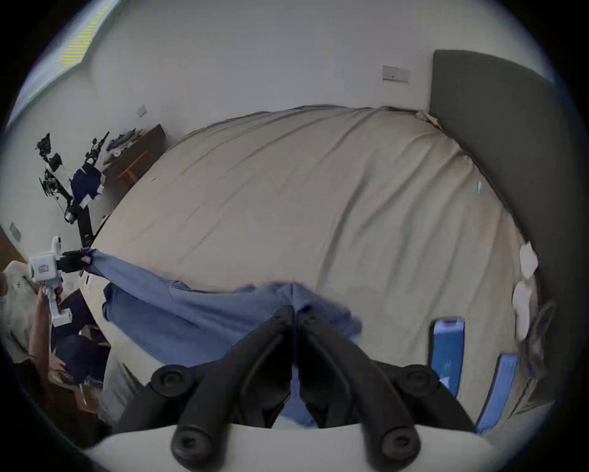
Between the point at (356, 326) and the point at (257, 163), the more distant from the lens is the point at (257, 163).
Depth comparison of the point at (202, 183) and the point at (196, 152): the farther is the point at (196, 152).
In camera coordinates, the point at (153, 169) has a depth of 901 millimeters.
